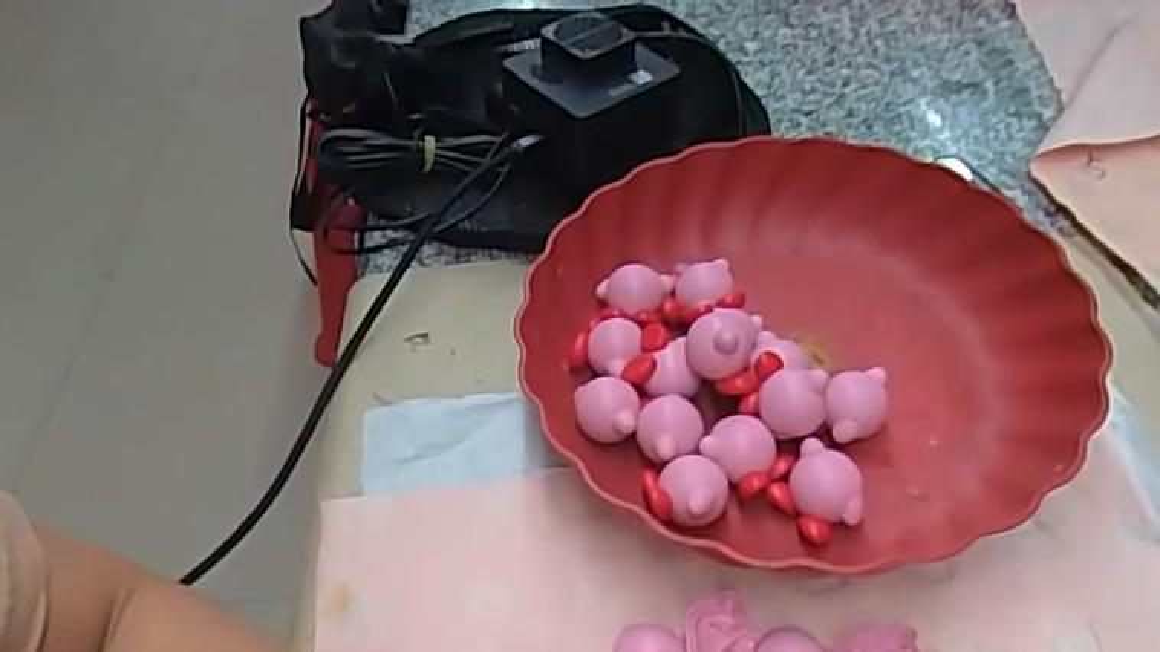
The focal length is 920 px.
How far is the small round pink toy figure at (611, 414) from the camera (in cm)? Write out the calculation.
Edge pixels: (607, 376), (607, 443)
True span ≈ 3.0 cm
Span in the image = 443 − 376 = 67 px
Depth = focal length × true span / span in the image = 920 × 3.0 / 67 = 41.2 cm
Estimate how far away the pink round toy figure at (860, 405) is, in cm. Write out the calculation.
Edge pixels: (851, 370), (851, 442)
True span ≈ 3.2 cm
Span in the image = 442 − 370 = 72 px
Depth = focal length × true span / span in the image = 920 × 3.2 / 72 = 40.9 cm
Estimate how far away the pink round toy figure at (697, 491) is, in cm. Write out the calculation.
Edge pixels: (693, 454), (693, 527)
True span ≈ 3.0 cm
Span in the image = 527 − 454 = 73 px
Depth = focal length × true span / span in the image = 920 × 3.0 / 73 = 37.8 cm
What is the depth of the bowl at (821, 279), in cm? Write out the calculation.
Edge pixels: (520, 354), (1111, 354)
True span ≈ 27.5 cm
Span in the image = 1111 − 520 = 591 px
Depth = focal length × true span / span in the image = 920 × 27.5 / 591 = 42.8 cm
